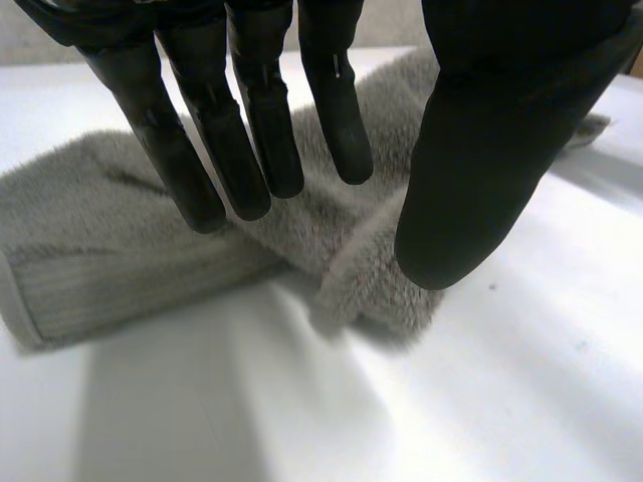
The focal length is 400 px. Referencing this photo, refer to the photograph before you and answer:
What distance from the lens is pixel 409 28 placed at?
77.4 centimetres

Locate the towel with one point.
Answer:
(122, 272)
